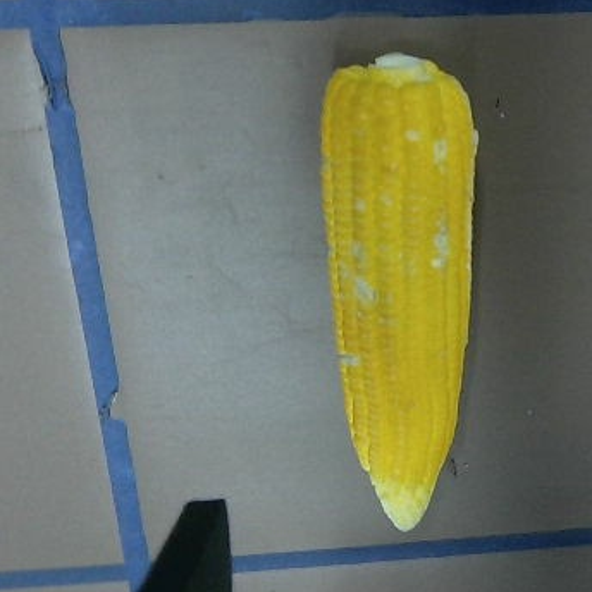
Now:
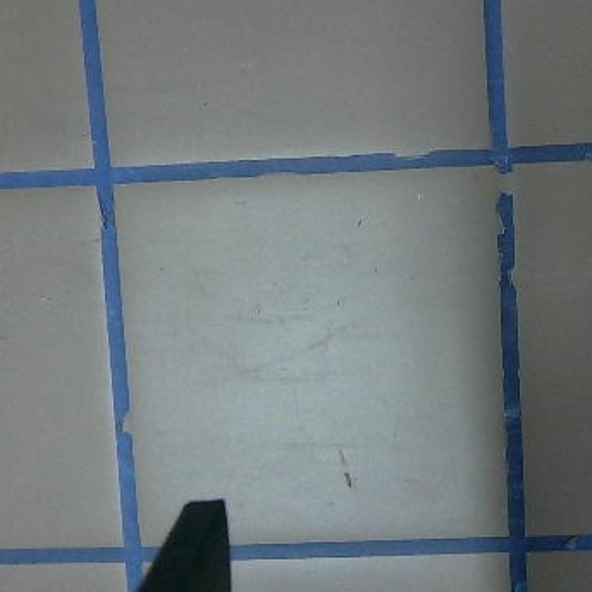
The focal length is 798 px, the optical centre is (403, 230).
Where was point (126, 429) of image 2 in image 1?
[116, 415]
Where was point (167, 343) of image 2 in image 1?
[176, 292]
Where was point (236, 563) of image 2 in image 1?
[289, 573]
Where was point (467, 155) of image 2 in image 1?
out of view
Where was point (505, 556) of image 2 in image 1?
out of view
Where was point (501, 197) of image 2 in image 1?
out of view
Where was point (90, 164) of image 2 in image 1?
out of view
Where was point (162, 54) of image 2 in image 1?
out of view
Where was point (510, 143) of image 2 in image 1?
out of view
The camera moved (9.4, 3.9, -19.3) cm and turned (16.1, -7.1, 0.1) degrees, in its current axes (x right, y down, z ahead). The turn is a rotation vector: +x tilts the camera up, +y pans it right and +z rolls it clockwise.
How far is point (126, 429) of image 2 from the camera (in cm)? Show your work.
Same point in image 1: (116, 415)
Lens distortion: small
Corrected for the turn = (116, 415) rotated by (-16.1, 7.1, -0.1) degrees = (199, 663)
Parallax in y = 663 - 429 = 234 px
Pixels from centre = 663 - 230 = 433 px
Depth = (focal length * move down - pixels from centre * move ahead) / parallax = (798 * 3.9 - 433 * (-19.3)) / 234 = (3112.2 - (-8356.9)) / 234 = 11469.1 / 234 = 49.0 cm
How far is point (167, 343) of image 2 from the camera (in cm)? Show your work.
Same point in image 1: (176, 292)
Lens distortion: small
Corrected for the turn = (176, 292) rotated by (-16.1, 7.1, -0.1) degrees = (270, 524)
Parallax in y = 524 - 343 = 181 px
Pixels from centre = 524 - 230 = 294 px
Depth = (focal length * move down - pixels from centre * move ahead) / parallax = (798 * 3.9 - 294 * (-19.3)) / 181 = (3112.2 - (-5674.2)) / 181 = 8786.4 / 181 = 48.5 cm
